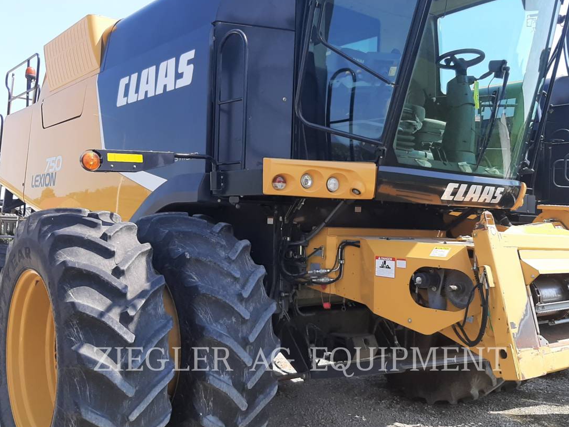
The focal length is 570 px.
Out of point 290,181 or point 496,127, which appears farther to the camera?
point 496,127

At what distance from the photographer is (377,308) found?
301cm

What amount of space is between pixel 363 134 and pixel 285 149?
46 cm

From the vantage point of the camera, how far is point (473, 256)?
9.24 ft

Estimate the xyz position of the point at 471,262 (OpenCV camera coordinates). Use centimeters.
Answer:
(92, 24, 281)

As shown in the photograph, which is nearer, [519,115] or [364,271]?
[364,271]

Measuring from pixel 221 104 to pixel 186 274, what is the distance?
1.16 m

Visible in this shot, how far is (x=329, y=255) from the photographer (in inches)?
127

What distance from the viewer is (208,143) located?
344 cm

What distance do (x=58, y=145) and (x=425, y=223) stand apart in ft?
10.9

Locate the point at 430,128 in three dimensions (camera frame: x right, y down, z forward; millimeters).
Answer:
(847, -492, 3320)

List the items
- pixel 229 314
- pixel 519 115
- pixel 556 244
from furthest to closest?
pixel 519 115 > pixel 556 244 > pixel 229 314

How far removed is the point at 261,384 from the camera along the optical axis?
2.72 m

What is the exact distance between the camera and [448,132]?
3.41 metres

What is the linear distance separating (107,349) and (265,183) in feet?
3.66

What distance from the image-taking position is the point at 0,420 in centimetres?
299

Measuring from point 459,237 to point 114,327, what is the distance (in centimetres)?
228

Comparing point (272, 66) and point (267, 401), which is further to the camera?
point (272, 66)

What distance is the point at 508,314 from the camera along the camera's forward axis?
2655mm

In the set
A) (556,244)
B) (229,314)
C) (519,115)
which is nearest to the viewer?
(229,314)

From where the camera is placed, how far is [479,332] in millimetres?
2691

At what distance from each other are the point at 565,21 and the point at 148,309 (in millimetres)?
3397

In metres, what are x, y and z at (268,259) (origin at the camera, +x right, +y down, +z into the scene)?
(-0.09, 0.27, 3.41)
